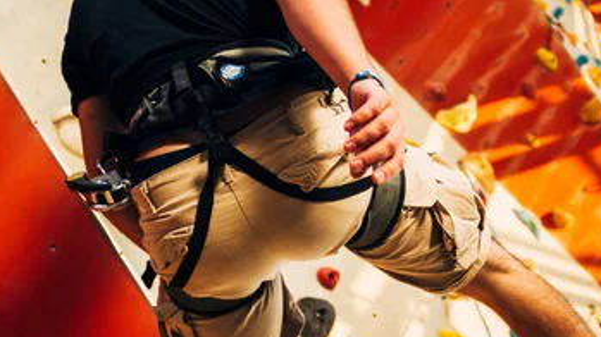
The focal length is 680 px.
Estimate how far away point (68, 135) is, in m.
1.796
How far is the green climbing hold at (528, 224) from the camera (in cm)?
290.4
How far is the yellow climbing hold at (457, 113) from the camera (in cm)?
292.4
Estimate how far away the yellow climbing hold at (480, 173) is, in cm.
286.1
